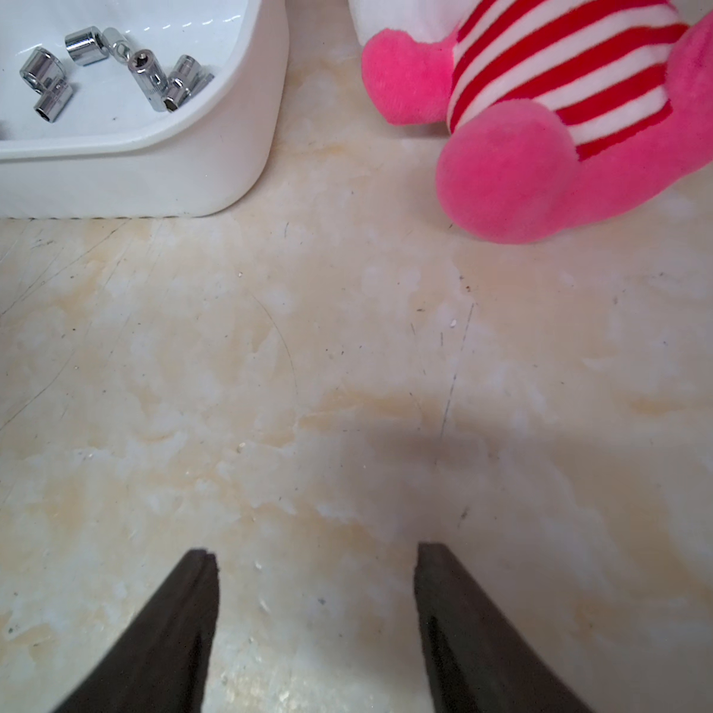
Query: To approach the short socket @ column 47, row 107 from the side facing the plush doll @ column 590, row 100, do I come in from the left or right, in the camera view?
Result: right
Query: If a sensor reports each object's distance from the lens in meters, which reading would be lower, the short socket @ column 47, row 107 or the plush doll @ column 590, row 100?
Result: the plush doll
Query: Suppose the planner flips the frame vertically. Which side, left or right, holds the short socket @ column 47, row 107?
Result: left
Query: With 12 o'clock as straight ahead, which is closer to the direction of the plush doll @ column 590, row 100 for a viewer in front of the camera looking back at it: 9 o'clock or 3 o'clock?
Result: 9 o'clock
